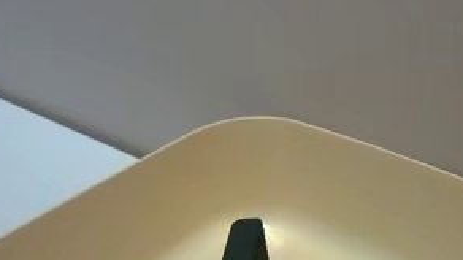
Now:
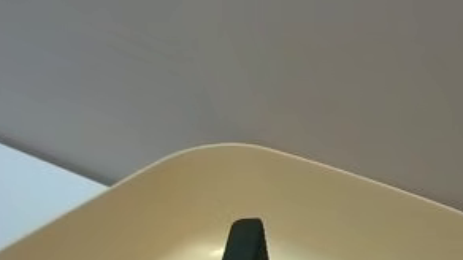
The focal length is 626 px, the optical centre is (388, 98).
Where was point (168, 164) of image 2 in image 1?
[195, 137]
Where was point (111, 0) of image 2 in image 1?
out of view
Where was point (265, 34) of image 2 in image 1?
[300, 1]
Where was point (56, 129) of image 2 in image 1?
[79, 96]
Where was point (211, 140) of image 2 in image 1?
[239, 113]
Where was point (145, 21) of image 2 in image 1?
out of view
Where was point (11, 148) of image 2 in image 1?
[34, 114]
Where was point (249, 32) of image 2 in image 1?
out of view
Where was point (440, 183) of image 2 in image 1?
out of view
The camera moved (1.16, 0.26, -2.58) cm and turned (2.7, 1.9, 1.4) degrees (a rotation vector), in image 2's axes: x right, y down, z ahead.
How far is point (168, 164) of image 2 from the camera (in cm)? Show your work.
Match in image 1: (195, 137)
Lens distortion: small
Without the rotation = (195, 137) rotated by (-2.7, -1.9, -1.4) degrees = (173, 172)
Parallax in y = 172 - 164 = 8 px, too small to triangulate
Depth ≈ 38.1 cm
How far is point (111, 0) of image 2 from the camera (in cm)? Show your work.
Match in image 1: out of view, so can't triangulate
Depth ≈ 40.4 cm
